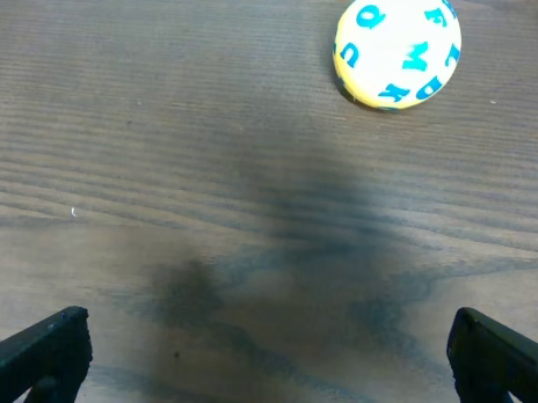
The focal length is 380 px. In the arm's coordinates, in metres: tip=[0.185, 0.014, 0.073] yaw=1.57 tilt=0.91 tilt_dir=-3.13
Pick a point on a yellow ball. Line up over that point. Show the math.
Yellow ball: at (398, 36)
Where the gripper would land: (264, 351)
Gap right in the image ≈ 0.061 m
Gap up in the image ≈ 0.132 m
Image right, in the arm's axes = (cos(yaw), sin(yaw)) = (cos(1.57), sin(1.57)) = (0.001, 1.000)
Image up, in the arm's axes = (-sin(yaw), cos(yaw)) = (-1.000, 0.001)
Move = gap right * image right + gap up * image up = 0.061 * (0.001, 1.000) + 0.132 * (-1.000, 0.001) = (-0.132, 0.061) m
New position = tip + move = (0.185, 0.014) + (-0.132, 0.061) = (0.053, 0.075) m
Length of the move = sqrt((-0.132)^2 + 0.061^2) = 0.145 m
Lined up to begin with (within 0.02 m)? 0.145 >= 0.02, so no
